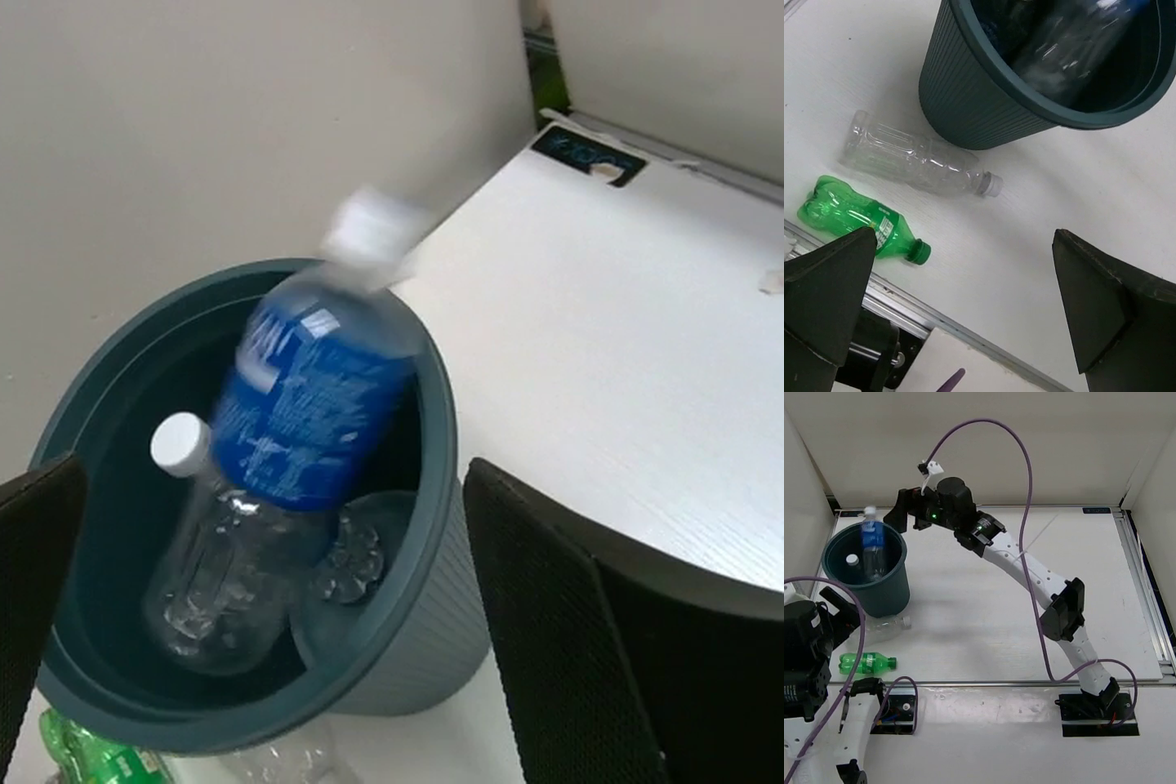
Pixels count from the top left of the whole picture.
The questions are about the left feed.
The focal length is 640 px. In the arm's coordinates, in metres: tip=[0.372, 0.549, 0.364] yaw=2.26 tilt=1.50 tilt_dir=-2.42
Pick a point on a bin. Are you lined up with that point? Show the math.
Bin: at (428, 490)
Spot straight below the gripper: (406, 589)
Error right in the image ≈ 0.012 m
Error up in the image ≈ 0.034 m
Image right, in the arm's axes = (cos(yaw), sin(yaw)) = (cos(2.26), sin(2.26)) = (-0.636, 0.772)
Image up, in the arm's axes = (-sin(yaw), cos(yaw)) = (-0.772, -0.636)
Move = error right · image right + error up · image up = 0.012 · (-0.636, 0.772) + 0.034 · (-0.772, -0.636) = (-0.034, -0.012) m
Target = tip + move = (0.372, 0.549) + (-0.034, -0.012) = (0.338, 0.537) m
Length of the move = √((-0.034)² + (-0.012)²) = 0.036 m
Lined up (within 0.02 m)? 0.036 ≥ 0.02, so no
